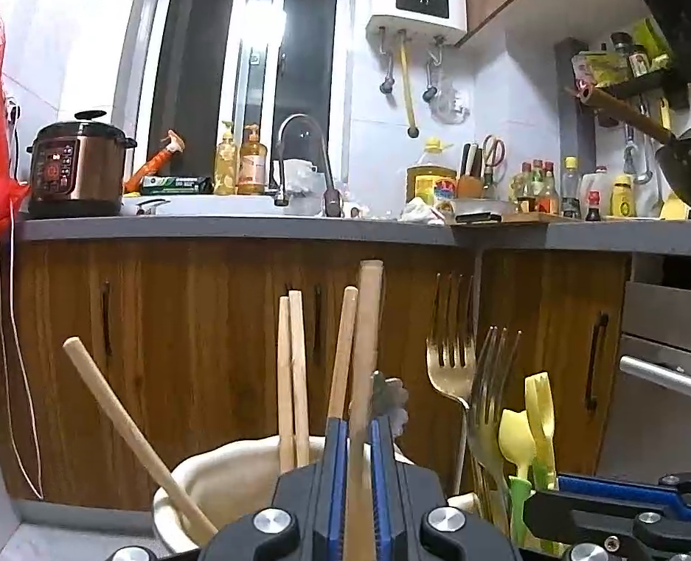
Depth-wise, which is further back, the point at (158, 211) or the chopstick at (365, 357)? the point at (158, 211)
How far off is the point at (237, 417) from whoever took this picture? 96.1 cm
How far away from the viewer does the point at (281, 135) sit? 155.7 cm
what depth is the point at (566, 356) at 70.0 cm
